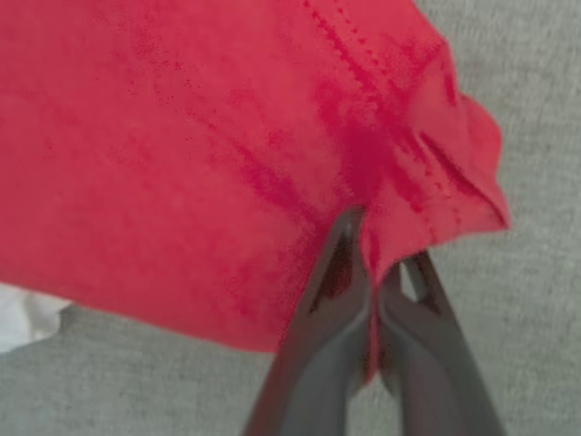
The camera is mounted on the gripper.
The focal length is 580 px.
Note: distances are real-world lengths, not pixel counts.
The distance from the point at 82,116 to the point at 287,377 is 88 mm.
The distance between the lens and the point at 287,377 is 72 mm.
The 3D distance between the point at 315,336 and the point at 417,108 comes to 58 mm.
